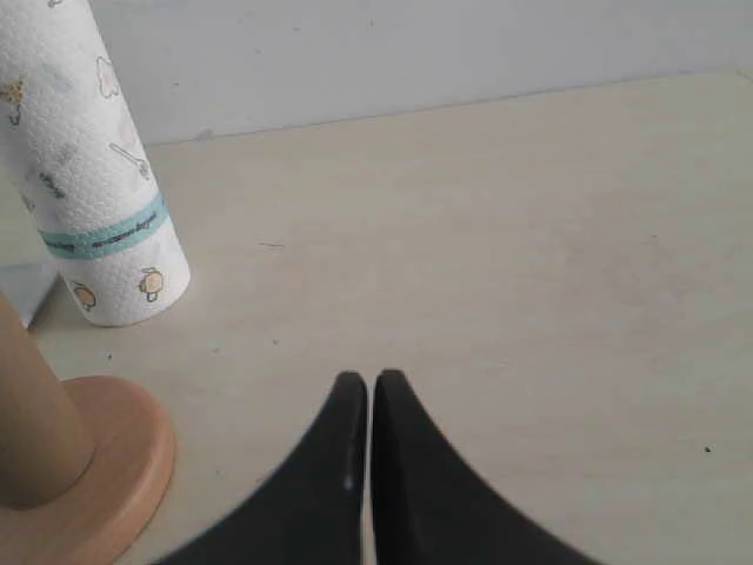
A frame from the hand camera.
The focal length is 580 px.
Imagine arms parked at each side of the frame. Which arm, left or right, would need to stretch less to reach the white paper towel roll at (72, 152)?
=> left
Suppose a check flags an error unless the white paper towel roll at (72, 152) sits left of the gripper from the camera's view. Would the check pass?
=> yes
